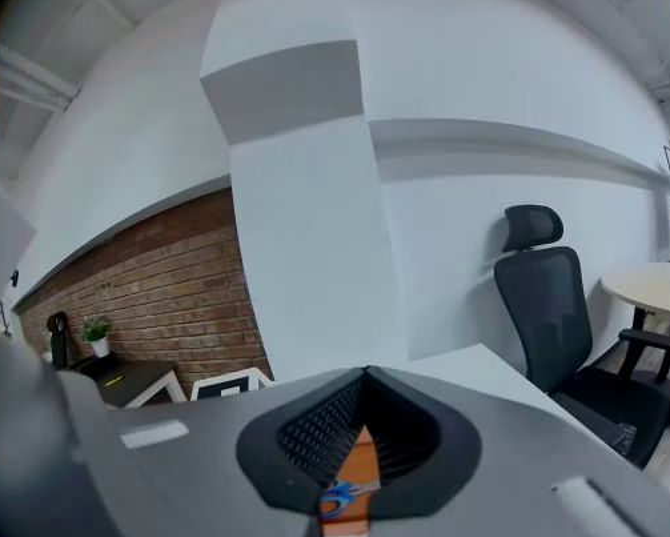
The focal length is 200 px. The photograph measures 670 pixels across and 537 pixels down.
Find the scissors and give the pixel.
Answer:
(342,499)

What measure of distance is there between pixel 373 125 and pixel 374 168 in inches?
6.92

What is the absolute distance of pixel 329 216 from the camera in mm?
521

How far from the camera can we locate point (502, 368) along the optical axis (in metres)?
0.358

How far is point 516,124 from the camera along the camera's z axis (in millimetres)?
454

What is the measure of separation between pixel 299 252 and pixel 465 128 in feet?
2.312

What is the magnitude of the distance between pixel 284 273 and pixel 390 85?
2.175ft

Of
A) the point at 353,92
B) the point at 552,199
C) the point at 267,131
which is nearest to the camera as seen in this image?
the point at 353,92

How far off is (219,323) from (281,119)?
778 millimetres

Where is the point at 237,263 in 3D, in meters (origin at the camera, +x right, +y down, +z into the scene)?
(-0.377, -0.021, 0.763)

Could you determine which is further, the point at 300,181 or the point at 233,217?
the point at 233,217

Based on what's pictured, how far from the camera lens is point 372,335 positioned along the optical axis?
0.538 m

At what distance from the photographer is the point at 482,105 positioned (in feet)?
1.522

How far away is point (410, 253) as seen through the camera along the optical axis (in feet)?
2.254

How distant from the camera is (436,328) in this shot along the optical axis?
27.63 inches

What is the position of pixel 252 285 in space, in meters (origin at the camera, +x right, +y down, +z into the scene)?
(-0.234, 0.048, 0.563)

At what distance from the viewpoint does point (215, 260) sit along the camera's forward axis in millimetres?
771

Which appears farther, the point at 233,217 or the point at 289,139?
the point at 233,217
